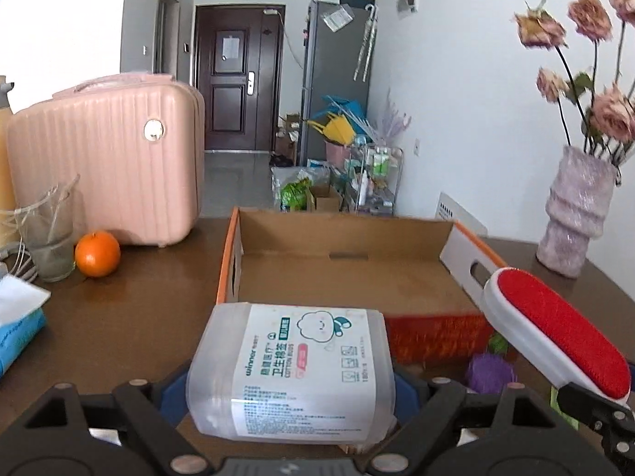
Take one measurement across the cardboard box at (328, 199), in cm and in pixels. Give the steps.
True size ≈ 23.7 cm
Edges: (307, 199), (341, 199)
Apparent size = 341 - 307 = 34 px
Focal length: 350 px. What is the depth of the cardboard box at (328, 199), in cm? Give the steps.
Depth = focal length × true size / apparent size = 350 × 23.7 / 34 = 244.0 cm
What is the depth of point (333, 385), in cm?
11.9
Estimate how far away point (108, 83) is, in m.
0.41
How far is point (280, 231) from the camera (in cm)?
47.5
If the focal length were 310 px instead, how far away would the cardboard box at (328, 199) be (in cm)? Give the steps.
Depth = focal length × true size / apparent size = 310 × 23.7 / 34 = 216.1 cm
